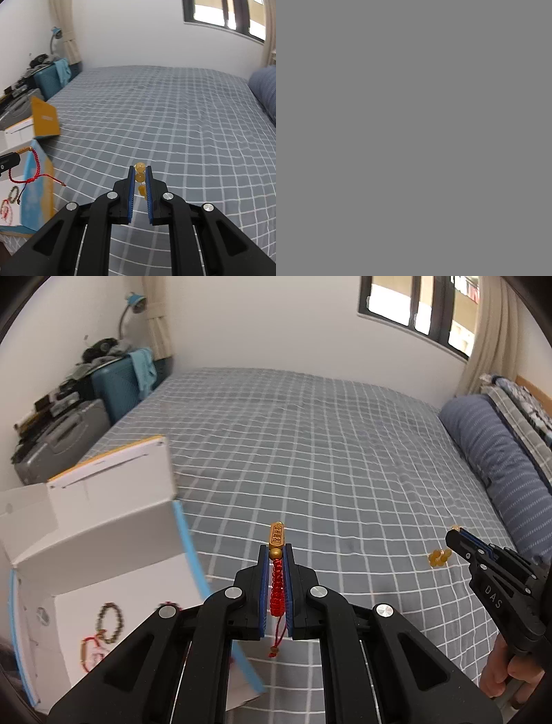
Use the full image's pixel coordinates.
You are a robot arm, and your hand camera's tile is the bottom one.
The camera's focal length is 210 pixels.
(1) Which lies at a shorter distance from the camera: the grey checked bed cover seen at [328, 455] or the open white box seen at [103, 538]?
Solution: the open white box
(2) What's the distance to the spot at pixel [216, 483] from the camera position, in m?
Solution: ~0.440 m
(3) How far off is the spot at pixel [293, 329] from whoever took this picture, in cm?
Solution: ~76.6 cm
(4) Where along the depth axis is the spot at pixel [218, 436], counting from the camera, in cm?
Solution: ~58.3 cm
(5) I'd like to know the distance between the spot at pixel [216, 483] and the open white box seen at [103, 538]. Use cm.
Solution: ~26.7 cm
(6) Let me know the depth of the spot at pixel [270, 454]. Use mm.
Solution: ~534 mm
